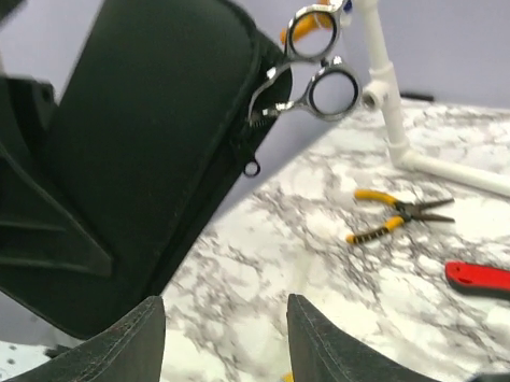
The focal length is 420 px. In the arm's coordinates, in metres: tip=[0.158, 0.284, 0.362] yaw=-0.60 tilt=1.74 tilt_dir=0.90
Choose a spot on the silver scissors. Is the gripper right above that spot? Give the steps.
Silver scissors: at (328, 13)
Spot straight below the gripper: below the image
Error right in the image ≈ 0.102 m
Error up in the image ≈ 0.414 m
Image right, in the arm's axes = (cos(yaw), sin(yaw)) = (cos(-0.60), sin(-0.60)) = (0.825, -0.565)
Image up, in the arm's axes = (-sin(yaw), cos(yaw)) = (0.565, 0.825)
Move = error right × image right + error up × image up = 0.102 × (0.825, -0.565) + 0.414 × (0.565, 0.825) = (0.318, 0.284) m
New position = tip + move = (0.158, 0.284) + (0.318, 0.284) = (0.476, 0.568) m
Length of the move = √(0.318² + 0.284²) = 0.426 m
Lined up (within 0.02 m)? 0.426 ≥ 0.02, so no
